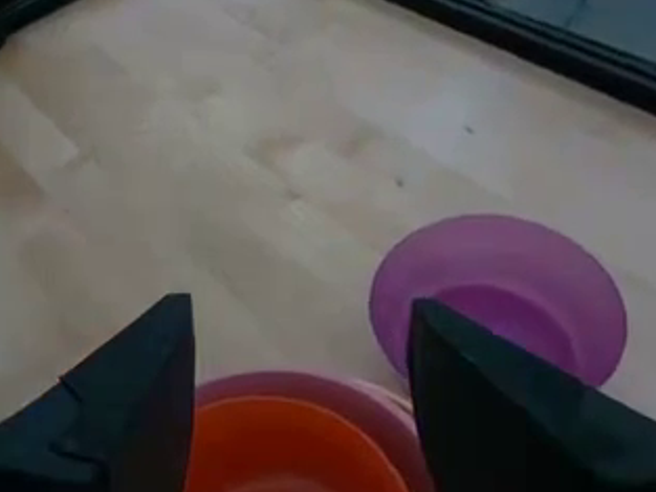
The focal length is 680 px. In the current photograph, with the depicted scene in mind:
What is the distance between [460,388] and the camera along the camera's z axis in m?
0.085

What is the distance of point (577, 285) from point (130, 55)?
1.424ft

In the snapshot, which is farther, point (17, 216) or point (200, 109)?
point (200, 109)

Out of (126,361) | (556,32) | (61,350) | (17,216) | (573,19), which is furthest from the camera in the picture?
(573,19)

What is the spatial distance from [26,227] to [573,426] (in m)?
0.476

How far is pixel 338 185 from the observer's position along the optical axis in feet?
1.566

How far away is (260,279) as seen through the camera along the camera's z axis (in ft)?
1.408

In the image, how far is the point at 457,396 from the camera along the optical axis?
8.6 centimetres

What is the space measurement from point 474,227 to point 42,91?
0.412 meters

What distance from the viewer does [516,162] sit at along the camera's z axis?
0.477 metres

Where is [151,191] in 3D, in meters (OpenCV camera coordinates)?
(-0.130, -0.040, 0.488)

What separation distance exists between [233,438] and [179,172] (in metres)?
0.272

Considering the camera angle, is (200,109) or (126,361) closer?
(126,361)

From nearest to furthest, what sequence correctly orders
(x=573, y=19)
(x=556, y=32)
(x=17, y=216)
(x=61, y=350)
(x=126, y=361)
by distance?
(x=126, y=361) → (x=61, y=350) → (x=17, y=216) → (x=556, y=32) → (x=573, y=19)

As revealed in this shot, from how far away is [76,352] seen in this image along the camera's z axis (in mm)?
403

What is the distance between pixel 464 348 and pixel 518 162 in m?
0.411

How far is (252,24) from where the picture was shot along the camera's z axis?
62.1cm

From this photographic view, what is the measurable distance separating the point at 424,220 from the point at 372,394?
20.0cm

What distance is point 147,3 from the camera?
66.8cm

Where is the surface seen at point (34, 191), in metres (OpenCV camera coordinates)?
(-0.227, -0.042, 0.499)

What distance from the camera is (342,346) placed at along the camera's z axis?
394mm

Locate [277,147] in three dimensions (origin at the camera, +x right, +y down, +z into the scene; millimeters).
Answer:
(-39, -74, 507)

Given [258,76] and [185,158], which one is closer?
[185,158]
